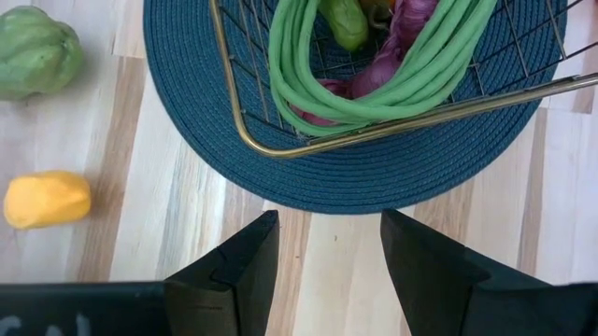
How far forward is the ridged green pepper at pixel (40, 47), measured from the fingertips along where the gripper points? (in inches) Estimated 6.5 inches.
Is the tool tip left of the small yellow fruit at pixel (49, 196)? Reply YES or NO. NO
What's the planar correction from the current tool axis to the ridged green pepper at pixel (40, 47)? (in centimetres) Go 22.2 centimetres to the left and 6.7 centimetres up.
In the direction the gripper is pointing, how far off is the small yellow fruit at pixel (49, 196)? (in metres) Around 0.124 metres to go.
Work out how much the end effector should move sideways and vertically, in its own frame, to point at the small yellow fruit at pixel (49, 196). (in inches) To line the gripper up with the small yellow fruit at pixel (49, 196) in its own frame, it should move 8.5 inches to the left and 1.9 inches down.
